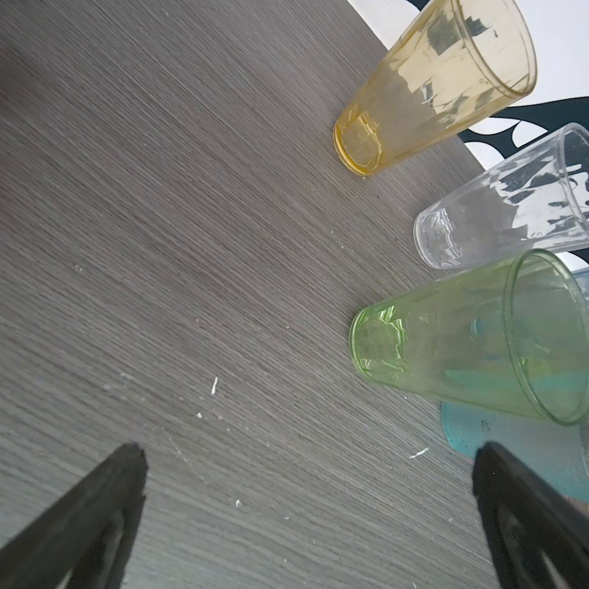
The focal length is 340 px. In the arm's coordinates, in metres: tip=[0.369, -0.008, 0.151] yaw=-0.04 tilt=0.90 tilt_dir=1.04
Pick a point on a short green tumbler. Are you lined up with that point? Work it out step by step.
Short green tumbler: at (487, 340)
Going straight down, the gripper lands at: (184, 421)
Gap right in the picture ≈ 0.118 m
Gap up in the picture ≈ 0.039 m
Picture right, in the arm's axes = (cos(yaw), sin(yaw)) = (cos(-0.04), sin(-0.04)) = (0.999, -0.040)
Picture up, in the arm's axes = (-sin(yaw), cos(yaw)) = (0.040, 0.999)
Move = gap right × picture right + gap up × picture up = 0.118 × (0.999, -0.040) + 0.039 × (0.040, 0.999) = (0.119, 0.034) m
Target = tip + move = (0.369, -0.008) + (0.119, 0.034) = (0.488, 0.026) m
Distance to move = √(0.119² + 0.034²) = 0.124 m
Lined up (within 0.02 m)? 0.124 ≥ 0.02, so no
